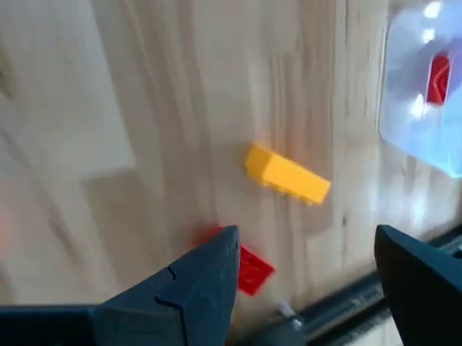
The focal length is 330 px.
The side-to-side move that centers the gripper on the red block at (439, 76) is 6 inches to the right.
The Euclidean distance from the gripper fingertips to the yellow block at (279, 173) is 6 inches.
Measured along the approach axis, the fingertips are short of the red block at (439, 76) by 10 inches.
